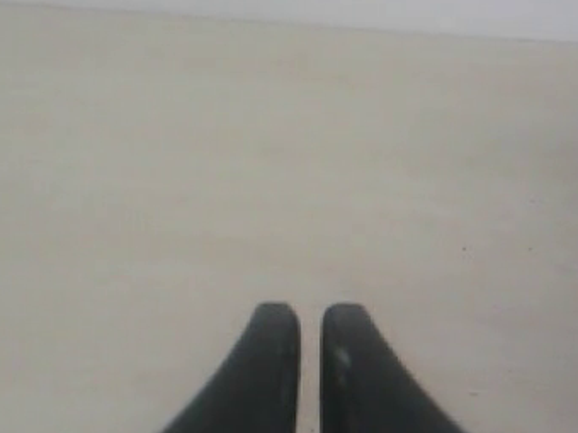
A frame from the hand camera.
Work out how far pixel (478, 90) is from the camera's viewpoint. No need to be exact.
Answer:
57 cm.
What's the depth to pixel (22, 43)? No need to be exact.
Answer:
63 cm.
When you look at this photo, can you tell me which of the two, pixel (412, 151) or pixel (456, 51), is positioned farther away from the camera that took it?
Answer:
Pixel (456, 51).
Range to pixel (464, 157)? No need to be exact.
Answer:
50 cm.
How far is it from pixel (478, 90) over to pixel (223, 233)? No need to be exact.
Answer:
23 cm.
